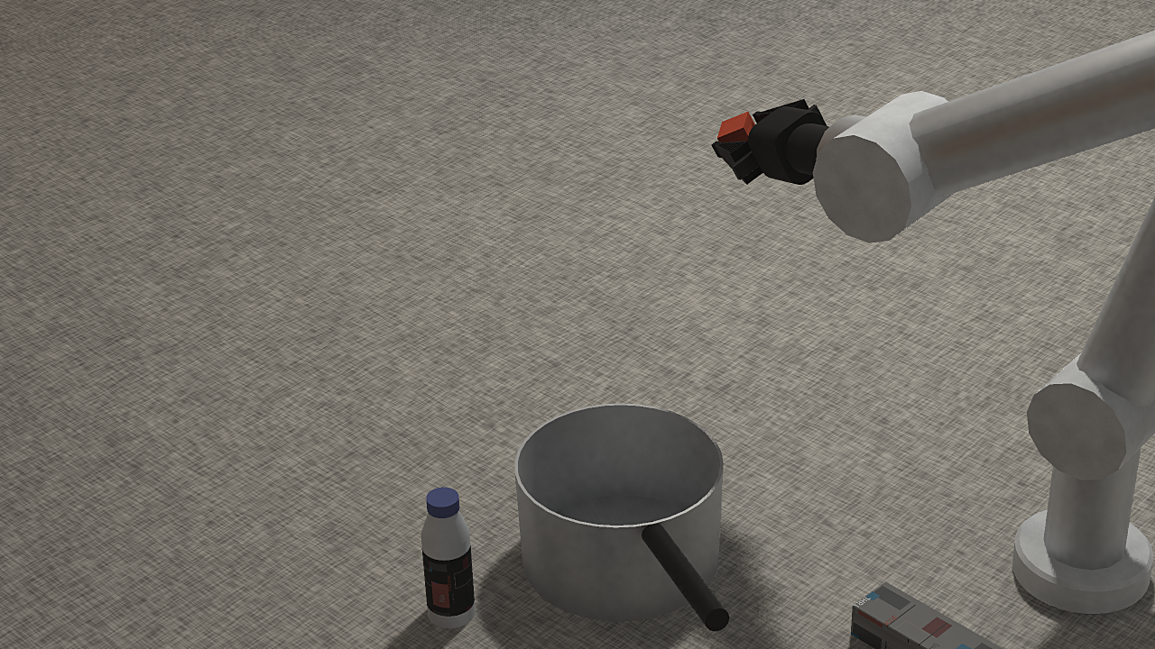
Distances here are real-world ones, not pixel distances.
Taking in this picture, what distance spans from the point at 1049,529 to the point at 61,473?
1020 mm

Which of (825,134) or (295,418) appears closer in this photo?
(825,134)

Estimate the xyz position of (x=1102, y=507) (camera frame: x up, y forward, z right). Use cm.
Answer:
(-16.9, 181.1, 48.4)

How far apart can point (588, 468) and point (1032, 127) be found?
2.025ft

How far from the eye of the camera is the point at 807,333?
227.8 cm

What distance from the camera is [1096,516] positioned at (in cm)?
181.8

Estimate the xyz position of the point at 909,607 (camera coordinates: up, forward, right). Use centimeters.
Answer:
(-26.1, 181.2, 30.6)

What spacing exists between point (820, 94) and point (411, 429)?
3.173 feet

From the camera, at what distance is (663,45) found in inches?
116.82

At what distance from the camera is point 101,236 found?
2514 mm

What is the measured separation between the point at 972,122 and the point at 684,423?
470mm

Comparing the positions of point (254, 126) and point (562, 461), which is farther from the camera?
point (254, 126)

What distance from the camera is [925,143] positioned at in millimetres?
1643

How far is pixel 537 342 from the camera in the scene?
7.463 ft

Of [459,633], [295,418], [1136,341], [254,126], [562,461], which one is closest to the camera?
[1136,341]

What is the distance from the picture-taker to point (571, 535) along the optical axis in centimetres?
181.5

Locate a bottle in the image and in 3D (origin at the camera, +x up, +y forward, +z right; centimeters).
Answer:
(447, 561), at (-21.9, 181.3, -12.0)

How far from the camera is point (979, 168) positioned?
1632 mm
